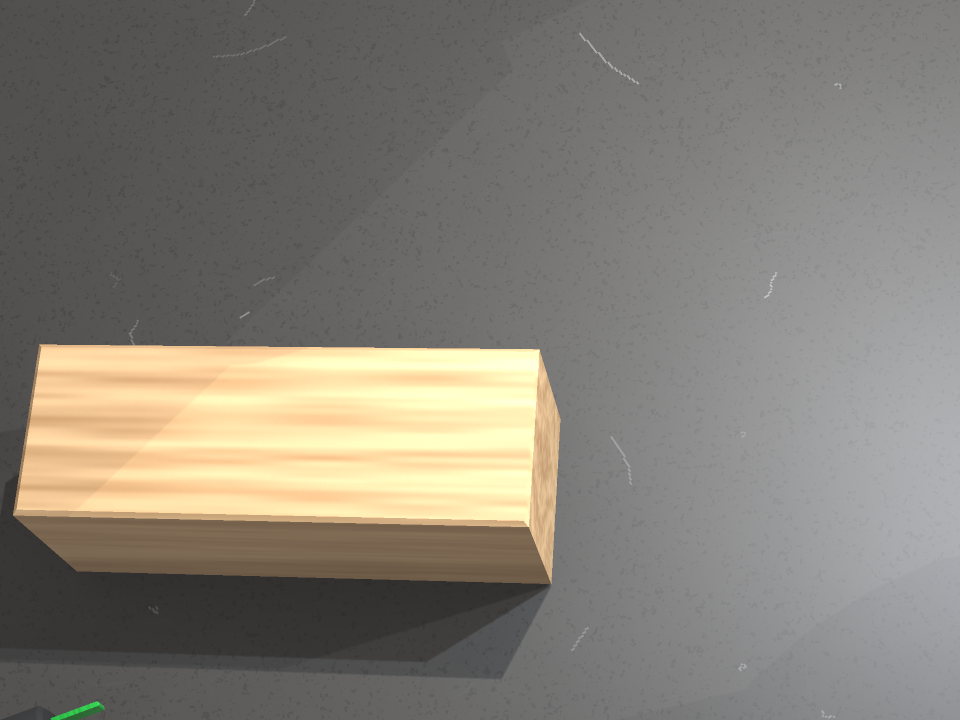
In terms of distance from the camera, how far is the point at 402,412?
616 millimetres

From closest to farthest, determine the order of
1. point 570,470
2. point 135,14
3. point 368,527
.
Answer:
point 368,527
point 570,470
point 135,14

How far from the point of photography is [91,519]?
2.039 ft

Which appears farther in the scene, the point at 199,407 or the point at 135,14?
the point at 135,14

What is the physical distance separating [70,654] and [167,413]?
97mm

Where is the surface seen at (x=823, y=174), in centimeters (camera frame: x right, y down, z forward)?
(11.4, -6.2, 69.5)

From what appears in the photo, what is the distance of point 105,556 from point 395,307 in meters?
0.13

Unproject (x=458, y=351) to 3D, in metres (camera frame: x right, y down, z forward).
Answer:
(-0.006, -0.003, 0.621)

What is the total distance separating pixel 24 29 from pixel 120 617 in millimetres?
228

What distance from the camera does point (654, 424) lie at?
671 mm

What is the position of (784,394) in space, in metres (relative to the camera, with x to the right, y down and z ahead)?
(0.097, 0.011, 0.669)

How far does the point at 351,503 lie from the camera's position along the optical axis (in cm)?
60.8

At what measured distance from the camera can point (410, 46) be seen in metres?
0.74

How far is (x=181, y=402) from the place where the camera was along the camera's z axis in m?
0.63

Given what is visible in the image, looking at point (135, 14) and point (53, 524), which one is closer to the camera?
point (53, 524)

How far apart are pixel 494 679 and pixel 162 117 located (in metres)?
0.24

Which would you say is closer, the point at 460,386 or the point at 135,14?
the point at 460,386

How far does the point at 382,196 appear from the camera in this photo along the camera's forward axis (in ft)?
2.35

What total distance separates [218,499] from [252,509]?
1.1 cm

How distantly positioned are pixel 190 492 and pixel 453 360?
0.09 meters

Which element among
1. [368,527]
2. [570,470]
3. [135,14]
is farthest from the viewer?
[135,14]

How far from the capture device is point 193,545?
64.1cm

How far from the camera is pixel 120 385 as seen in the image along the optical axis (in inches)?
24.90
